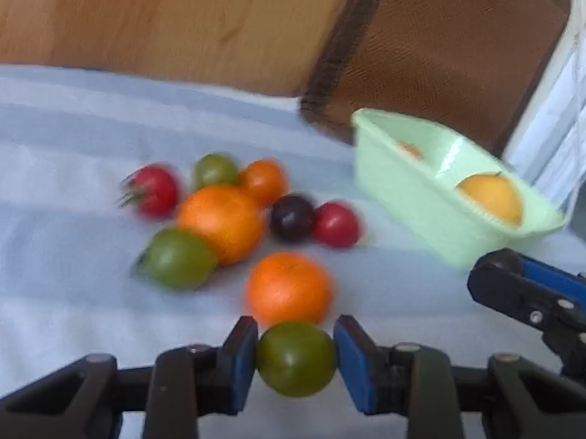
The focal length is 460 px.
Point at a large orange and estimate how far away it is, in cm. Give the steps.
Location: (225, 216)
Edges: (193, 193), (255, 246)
Span in the image = √((255 - 193)² + (246 - 193)²) = 82 px
Physical span ≈ 3.9 cm
Depth = focal length × physical span / span in the image = 460 × 3.9 / 82 = 21.9 cm
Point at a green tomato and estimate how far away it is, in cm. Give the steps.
Location: (296, 354)
Edges: (296, 321), (296, 397)
Span in the image = 397 - 321 = 76 px
Physical span ≈ 2.4 cm
Depth = focal length × physical span / span in the image = 460 × 2.4 / 76 = 14.5 cm
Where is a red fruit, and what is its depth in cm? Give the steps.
Location: (337, 224)
Edges: (316, 219), (361, 229)
Span in the image = √((361 - 316)² + (229 - 219)²) = 46 px
Physical span ≈ 2.7 cm
Depth = focal length × physical span / span in the image = 460 × 2.7 / 46 = 27.0 cm
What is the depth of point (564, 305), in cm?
16.9
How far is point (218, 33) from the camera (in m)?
0.423
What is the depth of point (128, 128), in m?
0.305
